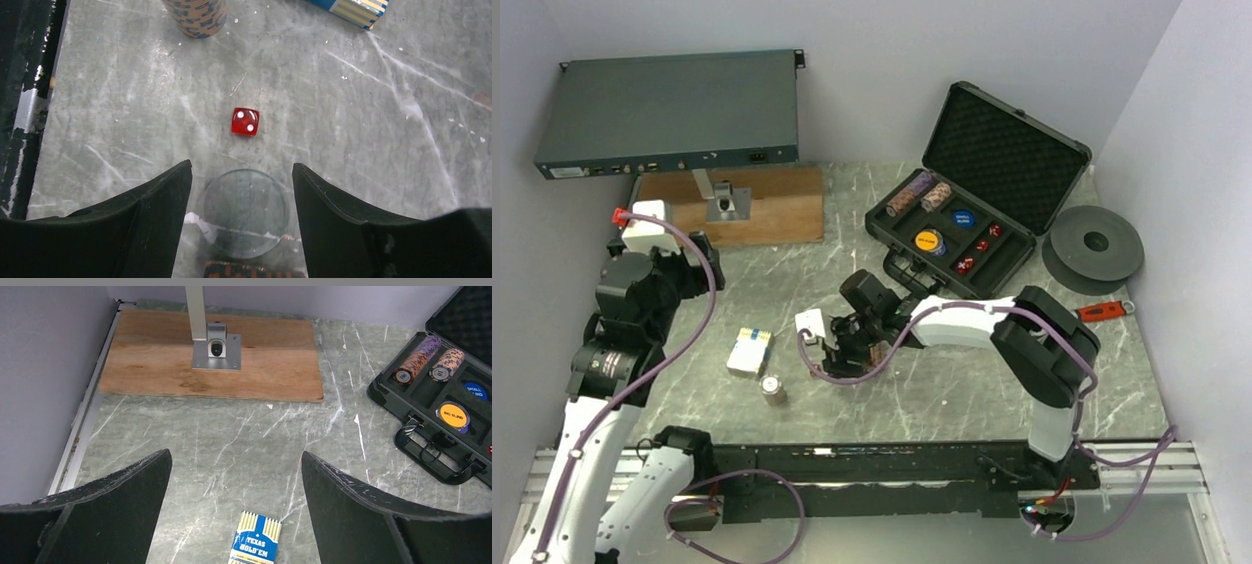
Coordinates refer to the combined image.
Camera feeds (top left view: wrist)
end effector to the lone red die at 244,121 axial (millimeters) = 34
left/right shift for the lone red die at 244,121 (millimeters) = right: 2
